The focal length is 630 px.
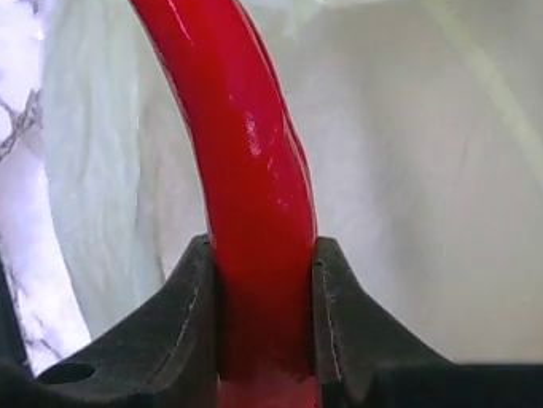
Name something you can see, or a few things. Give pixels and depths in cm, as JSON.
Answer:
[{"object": "bag", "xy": [453, 168], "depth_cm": 31.4}, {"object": "chili", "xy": [238, 120], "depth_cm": 11.1}]

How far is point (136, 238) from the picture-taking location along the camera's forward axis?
12.56 inches

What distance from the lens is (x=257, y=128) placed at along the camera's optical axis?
112 millimetres

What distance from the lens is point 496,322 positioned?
33.3 centimetres

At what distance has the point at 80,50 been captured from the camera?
300 millimetres

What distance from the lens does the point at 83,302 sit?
0.326 m

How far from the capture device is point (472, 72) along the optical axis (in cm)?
30.4

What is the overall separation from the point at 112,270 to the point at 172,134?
0.076 m

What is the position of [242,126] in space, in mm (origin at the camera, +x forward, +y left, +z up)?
(111, 5, 14)

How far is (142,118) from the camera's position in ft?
1.007

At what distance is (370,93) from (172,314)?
0.747 feet

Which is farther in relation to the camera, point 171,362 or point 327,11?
point 327,11

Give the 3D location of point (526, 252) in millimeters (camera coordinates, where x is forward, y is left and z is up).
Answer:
(324, -134, -25)

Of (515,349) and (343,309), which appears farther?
(515,349)

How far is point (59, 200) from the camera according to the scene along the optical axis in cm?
31.5

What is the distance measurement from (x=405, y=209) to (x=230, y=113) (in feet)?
0.729

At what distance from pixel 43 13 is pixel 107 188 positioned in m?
0.089
